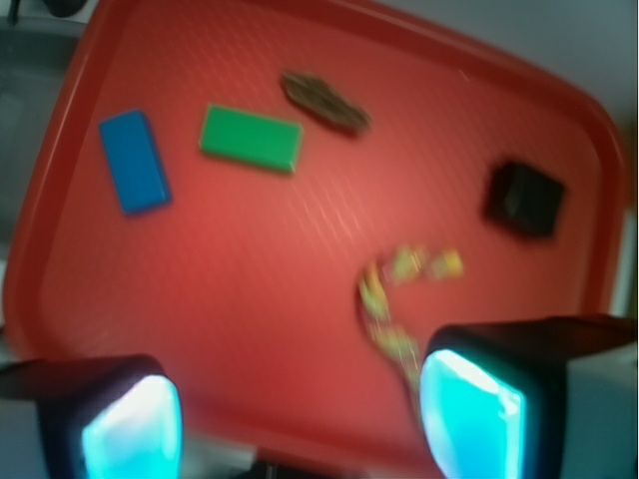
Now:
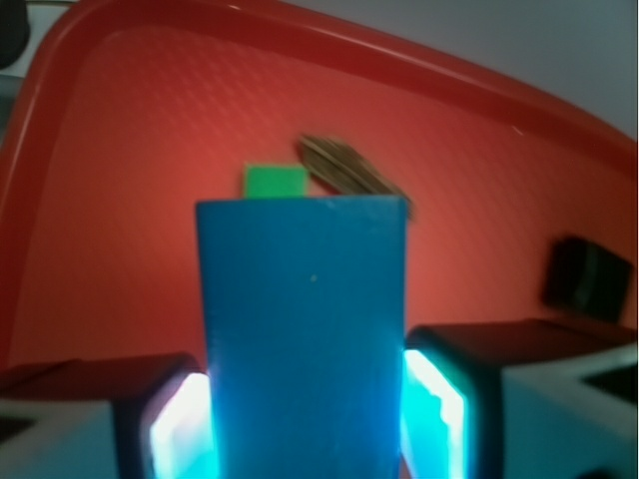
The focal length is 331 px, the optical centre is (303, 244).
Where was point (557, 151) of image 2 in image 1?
[500, 95]
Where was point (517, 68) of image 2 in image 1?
[467, 29]
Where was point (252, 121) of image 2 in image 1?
[251, 57]
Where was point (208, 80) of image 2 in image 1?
[220, 26]
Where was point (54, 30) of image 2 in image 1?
out of view
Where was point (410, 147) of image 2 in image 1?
[374, 83]
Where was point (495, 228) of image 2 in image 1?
[442, 150]
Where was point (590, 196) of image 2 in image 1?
[530, 133]
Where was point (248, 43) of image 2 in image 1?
[252, 1]
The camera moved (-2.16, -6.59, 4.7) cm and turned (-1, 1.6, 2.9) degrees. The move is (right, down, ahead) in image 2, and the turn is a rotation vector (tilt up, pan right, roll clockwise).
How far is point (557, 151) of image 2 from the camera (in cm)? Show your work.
In image 1: (500, 95)
Lens distortion: too large to triangulate
Depth by eye ≈ 19.2 cm
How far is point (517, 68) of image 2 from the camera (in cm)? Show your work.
In image 1: (467, 29)
Lens distortion: too large to triangulate
Depth by eye ≈ 19.0 cm
